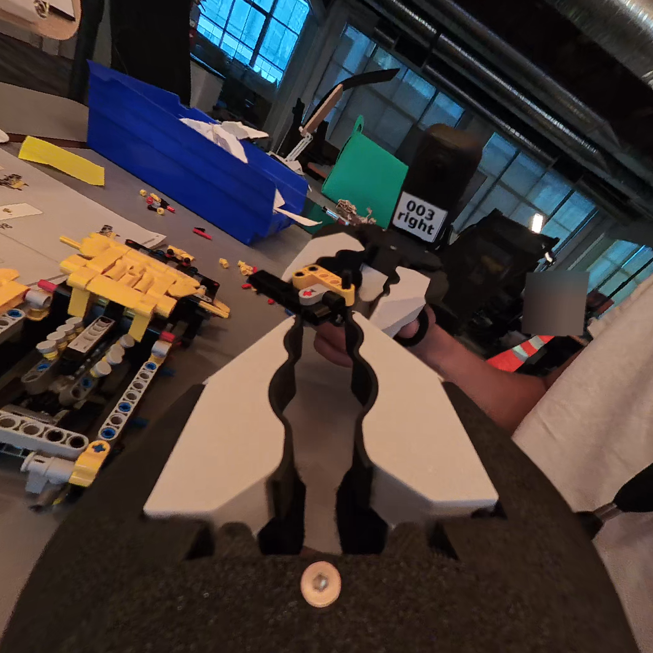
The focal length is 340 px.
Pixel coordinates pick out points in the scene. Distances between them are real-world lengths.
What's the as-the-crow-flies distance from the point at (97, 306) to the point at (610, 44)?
4.30 m.
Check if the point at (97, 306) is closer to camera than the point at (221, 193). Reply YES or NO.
YES.
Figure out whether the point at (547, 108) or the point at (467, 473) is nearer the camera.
The point at (467, 473).
